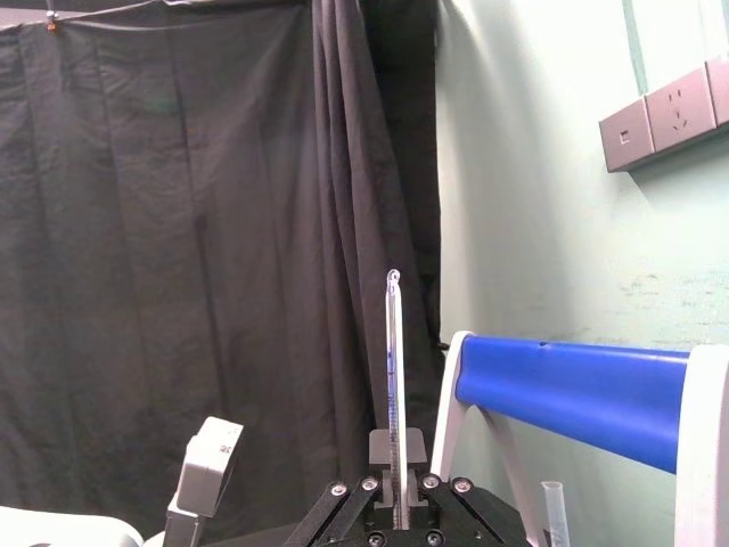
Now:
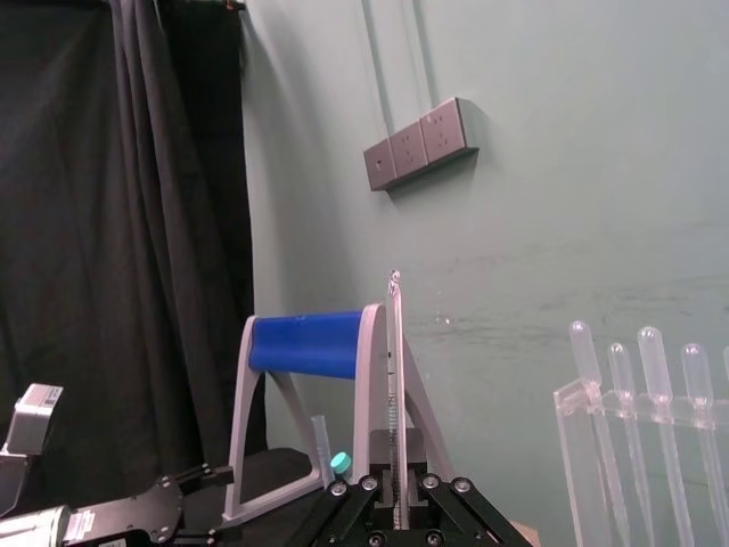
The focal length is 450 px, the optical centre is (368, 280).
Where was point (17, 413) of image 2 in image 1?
[187, 463]
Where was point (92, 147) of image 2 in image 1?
[289, 141]
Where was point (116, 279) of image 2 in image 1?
[305, 273]
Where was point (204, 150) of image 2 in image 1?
[394, 138]
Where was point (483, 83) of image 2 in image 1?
out of view
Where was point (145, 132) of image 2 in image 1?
[338, 120]
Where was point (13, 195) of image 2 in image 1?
[222, 190]
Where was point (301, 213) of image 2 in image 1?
[500, 204]
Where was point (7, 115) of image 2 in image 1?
[221, 116]
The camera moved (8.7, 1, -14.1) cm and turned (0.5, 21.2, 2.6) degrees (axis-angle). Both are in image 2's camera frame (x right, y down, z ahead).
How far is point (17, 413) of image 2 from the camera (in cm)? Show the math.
In image 1: (187, 463)
Lens distortion: small
Without the rotation = (187, 463) rotated by (-0.5, -21.2, -2.6) degrees = (-42, 532)
Parallax in y = 532 − 413 = 119 px
Pixels from centre = 532 − 280 = 252 px
Depth = (focal length × move down − pixels from centre × move ahead) ÷ parallax = (450 × 1 − 252 × (-14.1)) ÷ 119 = (450 − (-3553.2)) ÷ 119 = 4003.2 ÷ 119 = 33.6 cm
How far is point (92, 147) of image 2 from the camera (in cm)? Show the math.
In image 1: (289, 141)
Lens distortion: small
Without the rotation = (289, 141) rotated by (-0.5, -21.2, -2.6) degrees = (89, 133)
Parallax in y = 133 − 147 = -14 px
Pixels from centre = 133 − 280 = -147 px
Depth = (focal length × move down − pixels from centre × move ahead) ÷ parallax = (450 × 1 − (-147) × (-14.1)) ÷ (-14) = (450 − 2072.7) ÷ (-14) = -1622.7 ÷ (-14) = 115.9 cm
